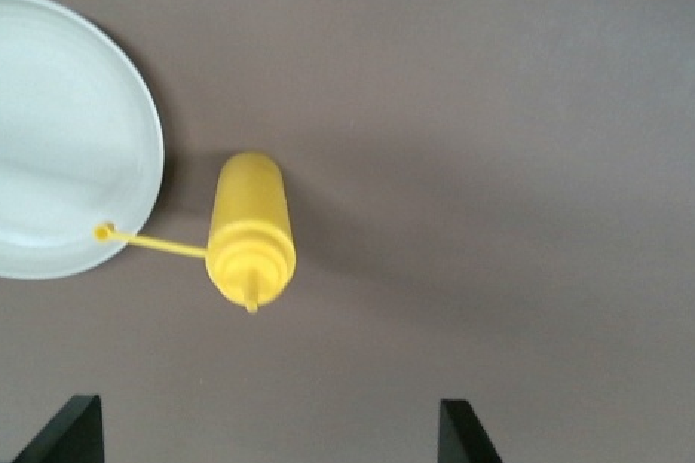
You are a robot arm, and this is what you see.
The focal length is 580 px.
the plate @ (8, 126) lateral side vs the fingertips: left
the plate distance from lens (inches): 15.7
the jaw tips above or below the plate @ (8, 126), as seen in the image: below
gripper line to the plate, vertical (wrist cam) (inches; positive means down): -3.3
